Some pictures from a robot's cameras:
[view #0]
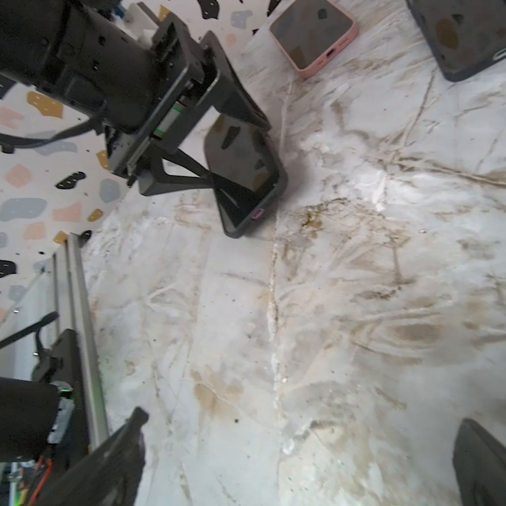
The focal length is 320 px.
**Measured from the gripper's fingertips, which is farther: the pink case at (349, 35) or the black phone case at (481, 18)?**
The pink case.

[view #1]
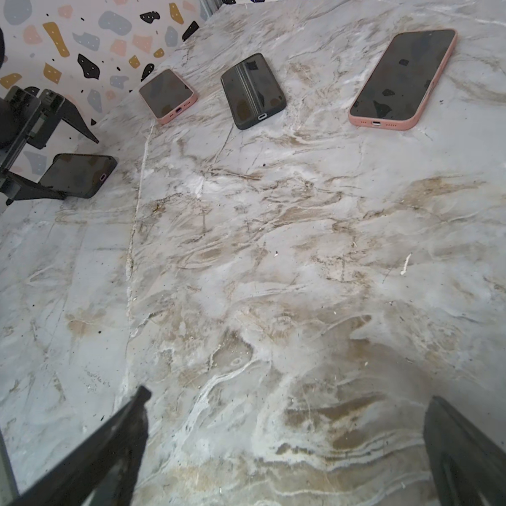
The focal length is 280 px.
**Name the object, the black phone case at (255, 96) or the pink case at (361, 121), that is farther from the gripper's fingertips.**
The black phone case.

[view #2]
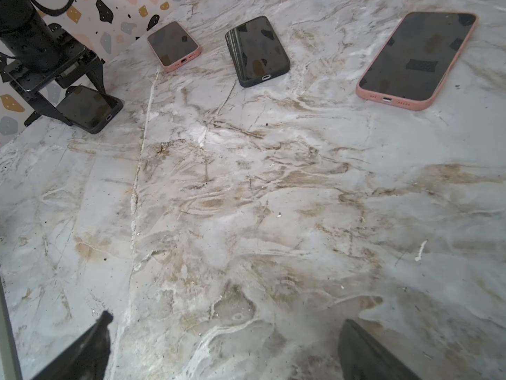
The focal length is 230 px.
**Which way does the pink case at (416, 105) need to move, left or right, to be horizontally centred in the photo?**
Left.

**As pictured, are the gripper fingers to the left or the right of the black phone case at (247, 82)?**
Left.

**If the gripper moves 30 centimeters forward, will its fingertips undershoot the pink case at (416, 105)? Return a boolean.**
False

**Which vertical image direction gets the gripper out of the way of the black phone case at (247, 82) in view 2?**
Down.

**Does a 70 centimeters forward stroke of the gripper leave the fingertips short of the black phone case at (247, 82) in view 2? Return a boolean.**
False

